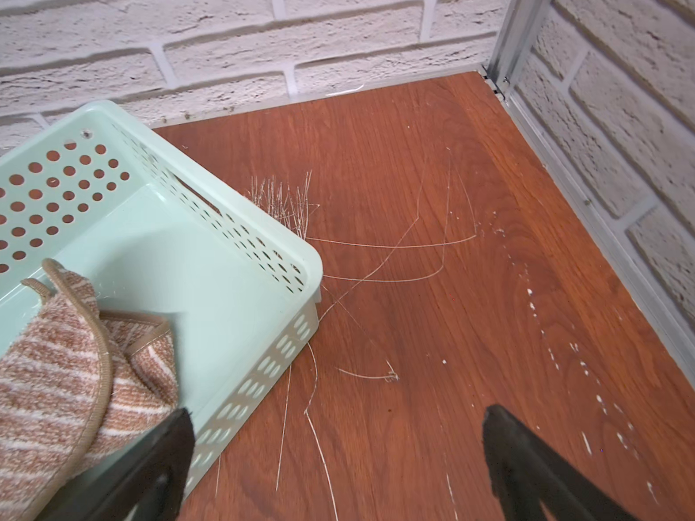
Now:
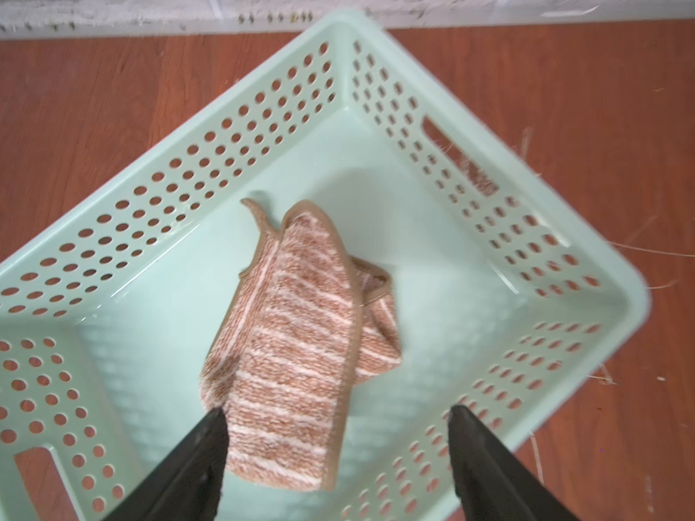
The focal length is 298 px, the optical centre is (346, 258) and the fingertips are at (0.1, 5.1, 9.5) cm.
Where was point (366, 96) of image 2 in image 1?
[151, 171]
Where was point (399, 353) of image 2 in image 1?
[168, 401]
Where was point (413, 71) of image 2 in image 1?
[153, 141]
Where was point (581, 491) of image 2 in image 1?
[381, 517]
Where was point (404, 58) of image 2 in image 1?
[147, 132]
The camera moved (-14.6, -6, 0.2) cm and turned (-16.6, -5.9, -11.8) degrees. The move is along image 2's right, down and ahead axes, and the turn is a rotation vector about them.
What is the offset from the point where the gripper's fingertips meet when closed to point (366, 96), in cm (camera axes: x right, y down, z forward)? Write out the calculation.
Same point in image 1: (151, 171)
Lens distortion: small
With the camera's turn undone = (151, 171) rotated by (16.6, 5.9, 11.8) degrees = (198, 34)
Parallax in x = 198 − 366 = -168 px
Pixels from centre = 198 − 346 = -148 px
Depth = (focal length × move right − pixels from centre × move ahead) / parallax = (298 × (-14.6) − (-148) × 0.2) / (-168) = (-4350.8 − (-29.6)) / (-168) = -4321.2 / (-168) = 25.7 cm
Right of the camera ≈ 1.8 cm
Down from the camera ≈ -13.0 cm
From the fingertips = (right, down, depth) − fingertips = (1.8, -13.0, 25.7) − (0.1, 5.1, 9.5) = (1.7, -18.1, 16.2) cm
Would the fingertips close on that exact spot? no
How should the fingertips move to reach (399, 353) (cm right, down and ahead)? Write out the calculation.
Same point in image 1: (168, 401)
Lens distortion: small
With the camera's turn undone = (168, 401) rotated by (16.6, 5.9, 11.8) degrees = (204, 271)
Parallax in x = 204 − 399 = -195 px
Pixels from centre = 204 − 346 = -142 px
Depth = (focal length × move right − pixels from centre × move ahead) / parallax = (298 × (-14.6) − (-142) × 0.2) / (-195) = (-4350.8 − (-28.4)) / (-195) = -4322.4 / (-195) = 22.2 cm
Right of the camera ≈ 4.0 cm
Down from the camera ≈ 6.6 cm
From the fingertips = (right, down, depth) − fingertips = (4.0, 6.6, 22.2) − (0.1, 5.1, 9.5) = (3.9, 1.5, 12.7) cm
Would the fingertips close on that exact spot? no
